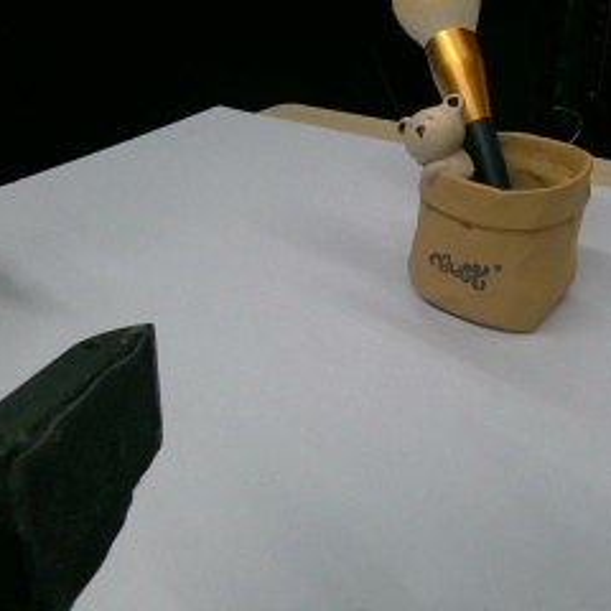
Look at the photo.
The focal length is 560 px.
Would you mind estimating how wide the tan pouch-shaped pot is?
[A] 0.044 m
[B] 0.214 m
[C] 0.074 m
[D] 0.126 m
[C] 0.074 m
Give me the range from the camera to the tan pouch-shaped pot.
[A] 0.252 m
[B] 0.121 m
[A] 0.252 m
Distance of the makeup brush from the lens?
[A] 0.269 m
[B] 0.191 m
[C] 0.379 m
[A] 0.269 m
